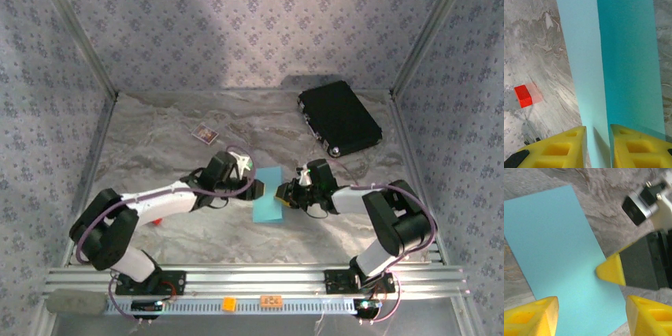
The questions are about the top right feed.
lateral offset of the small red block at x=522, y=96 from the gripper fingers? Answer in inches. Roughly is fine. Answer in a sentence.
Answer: To line the gripper up with the small red block at x=522, y=96, it needs to move 8 inches to the left.
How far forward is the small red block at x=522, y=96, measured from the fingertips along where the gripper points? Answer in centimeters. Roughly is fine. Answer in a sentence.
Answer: To be level with the small red block at x=522, y=96, the gripper must still advance 29 centimeters.
